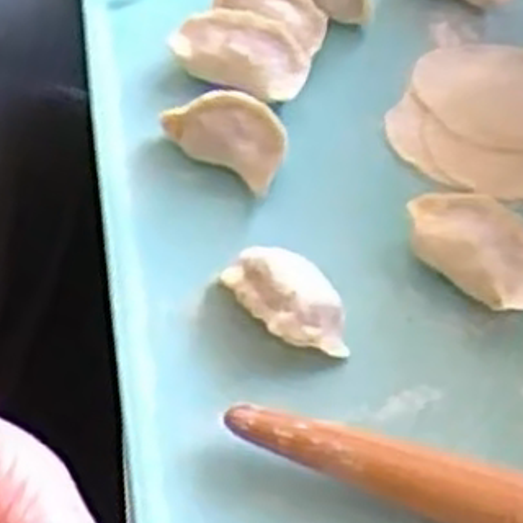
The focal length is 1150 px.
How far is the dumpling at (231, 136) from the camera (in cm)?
44.4
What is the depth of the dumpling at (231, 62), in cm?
47.4
